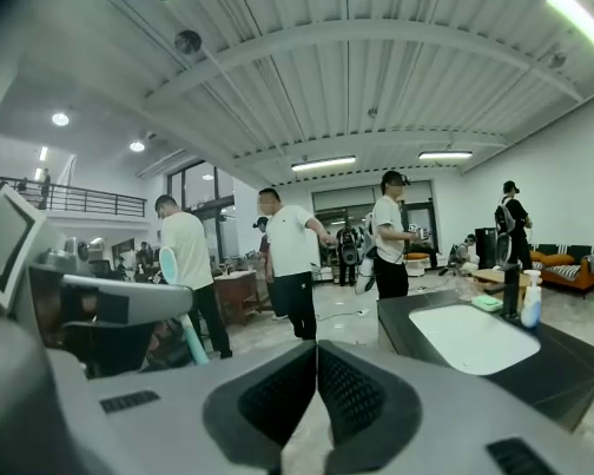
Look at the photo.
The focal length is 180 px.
Give the depth of pixel [305, 160] relative to the camera.
Answer:
The picture puts pixel [305, 160] at a depth of 11.7 ft.
What's the distance from my viewpoint to pixel [378, 170]?
Answer:
In this image, the depth of pixel [378, 170] is roughly 14.1 ft.
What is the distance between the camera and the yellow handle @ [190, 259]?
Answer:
No yellow handle in view, so I can't say.
